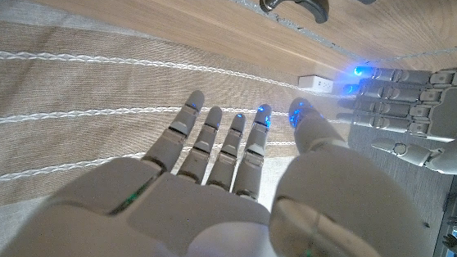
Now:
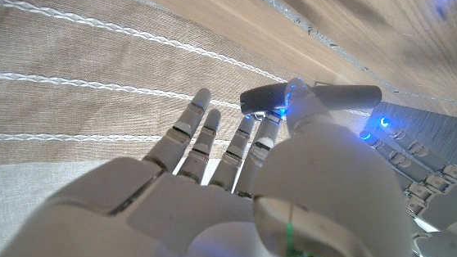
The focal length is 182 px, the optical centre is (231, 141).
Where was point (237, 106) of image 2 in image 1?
[233, 110]
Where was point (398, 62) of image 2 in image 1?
[354, 28]
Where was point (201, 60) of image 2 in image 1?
[194, 74]
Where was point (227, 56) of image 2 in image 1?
[215, 68]
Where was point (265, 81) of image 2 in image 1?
[253, 83]
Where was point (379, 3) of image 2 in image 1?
out of view
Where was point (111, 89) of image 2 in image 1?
[121, 113]
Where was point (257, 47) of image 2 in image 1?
[240, 54]
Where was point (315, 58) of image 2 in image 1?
[290, 48]
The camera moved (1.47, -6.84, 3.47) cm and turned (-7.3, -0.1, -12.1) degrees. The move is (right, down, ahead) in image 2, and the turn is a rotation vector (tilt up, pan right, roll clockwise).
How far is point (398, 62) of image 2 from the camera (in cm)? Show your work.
In image 1: (354, 28)
Lens distortion: small, but non-square pixels can throw off triangulation
Estimated depth ≈ 26.2 cm
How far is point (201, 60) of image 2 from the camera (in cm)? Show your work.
In image 1: (194, 74)
Lens distortion: small, but non-square pixels can throw off triangulation
Estimated depth ≈ 44.3 cm
